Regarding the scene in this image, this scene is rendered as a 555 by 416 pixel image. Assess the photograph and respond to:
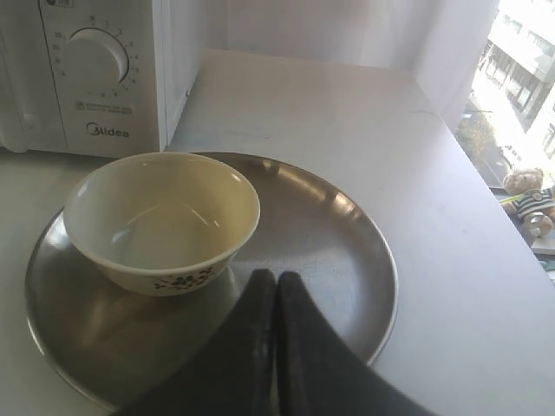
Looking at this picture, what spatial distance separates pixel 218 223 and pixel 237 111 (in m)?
0.237

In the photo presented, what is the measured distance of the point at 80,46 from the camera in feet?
1.066

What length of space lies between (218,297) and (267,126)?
275 mm

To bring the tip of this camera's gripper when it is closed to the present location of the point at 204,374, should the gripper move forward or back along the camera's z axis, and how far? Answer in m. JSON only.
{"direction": "back", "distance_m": 0.052}

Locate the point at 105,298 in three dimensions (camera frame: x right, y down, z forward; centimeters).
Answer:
(-11.9, 7.6, 30.1)

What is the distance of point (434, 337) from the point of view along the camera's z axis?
12.10 inches

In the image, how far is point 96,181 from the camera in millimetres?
332

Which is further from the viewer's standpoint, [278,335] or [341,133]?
[341,133]

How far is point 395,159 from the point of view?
1.646 feet

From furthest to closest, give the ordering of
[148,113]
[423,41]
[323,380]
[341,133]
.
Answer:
[423,41] > [341,133] > [148,113] > [323,380]

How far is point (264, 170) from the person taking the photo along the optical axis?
43.2 cm

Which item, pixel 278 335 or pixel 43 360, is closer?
pixel 278 335

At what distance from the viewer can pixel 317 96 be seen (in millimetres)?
621

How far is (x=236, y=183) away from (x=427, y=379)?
7.69 inches

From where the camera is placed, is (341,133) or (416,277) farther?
(341,133)

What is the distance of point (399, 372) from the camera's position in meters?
0.283

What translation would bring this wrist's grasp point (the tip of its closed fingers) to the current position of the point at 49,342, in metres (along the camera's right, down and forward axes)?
(-0.140, 0.063, 0.147)

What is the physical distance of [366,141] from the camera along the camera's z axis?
527 mm

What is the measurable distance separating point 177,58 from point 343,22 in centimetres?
42.1

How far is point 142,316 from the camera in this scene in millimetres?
294

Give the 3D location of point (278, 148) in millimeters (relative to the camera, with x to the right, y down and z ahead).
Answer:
(3, -48, 496)

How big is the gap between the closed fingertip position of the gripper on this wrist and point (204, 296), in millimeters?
205

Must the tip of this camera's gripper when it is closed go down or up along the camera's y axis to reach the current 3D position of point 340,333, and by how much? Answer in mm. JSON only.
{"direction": "down", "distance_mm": 67}

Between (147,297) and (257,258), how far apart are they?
3.50 inches

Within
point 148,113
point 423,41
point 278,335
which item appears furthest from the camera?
point 423,41

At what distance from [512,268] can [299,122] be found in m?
0.294

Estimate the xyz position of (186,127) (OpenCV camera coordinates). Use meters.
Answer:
(-0.108, -0.075, 0.514)
